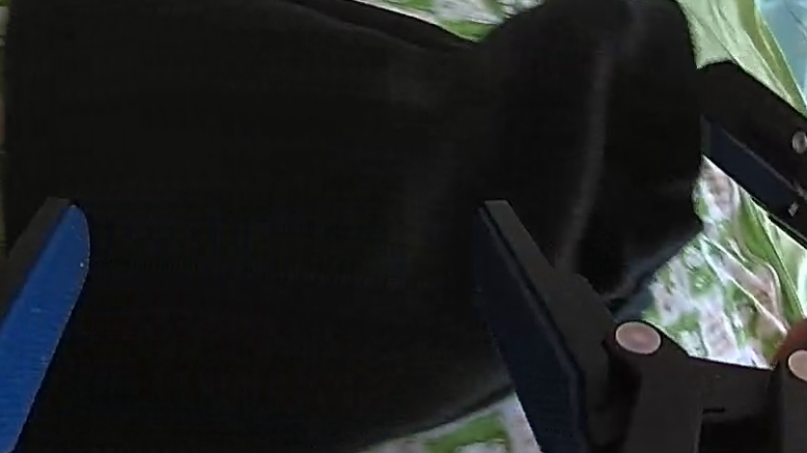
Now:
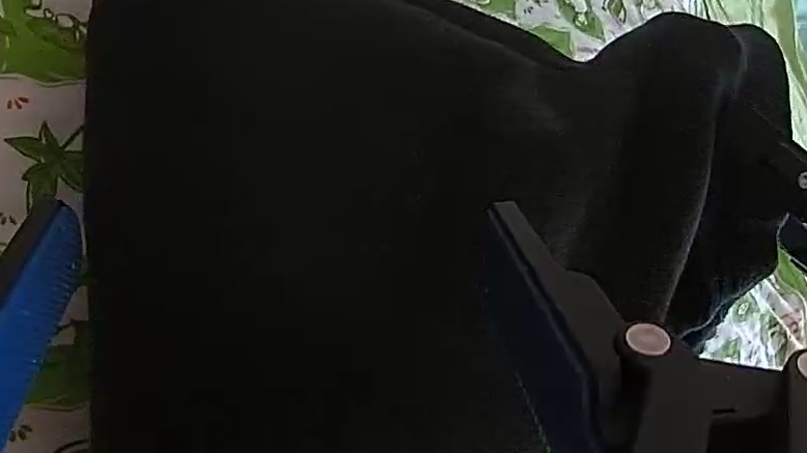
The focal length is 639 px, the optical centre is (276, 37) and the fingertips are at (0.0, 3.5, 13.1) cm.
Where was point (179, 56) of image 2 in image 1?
[74, 60]
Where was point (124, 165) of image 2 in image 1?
[39, 163]
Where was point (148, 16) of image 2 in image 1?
[48, 28]
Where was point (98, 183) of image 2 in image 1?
[14, 180]
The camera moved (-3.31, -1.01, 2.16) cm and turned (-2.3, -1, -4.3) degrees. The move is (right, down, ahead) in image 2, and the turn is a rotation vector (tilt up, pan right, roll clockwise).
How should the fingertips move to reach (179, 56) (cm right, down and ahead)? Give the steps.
Match in image 1: (74, 60)
Lens distortion: too large to triangulate
Depth ≈ 16.0 cm
Right of the camera = (x - centre x) * depth / focal length = (179 - 276) * 16.0 / 639 = -2.4 cm
Down from the camera = (y - centre y) * depth / focal length = (56 - 37) * 16.0 / 639 = 0.5 cm
Offset = (right, down, depth) - fingertips = (-2.4, 0.5, 16.0) - (0.0, 3.5, 13.1) = (-2.4, -3.0, 2.9) cm
Between the fingers? no
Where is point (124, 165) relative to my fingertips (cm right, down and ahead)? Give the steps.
Match in image 1: (39, 163)
Lens distortion: too large to triangulate
Depth ≈ 14.8 cm
Right of the camera ≈ -3.6 cm
Down from the camera ≈ 3.1 cm
Offset = (right, down, depth) - fingertips = (-3.6, 3.1, 14.8) - (0.0, 3.5, 13.1) = (-3.6, -0.4, 1.7) cm
Between the fingers? no
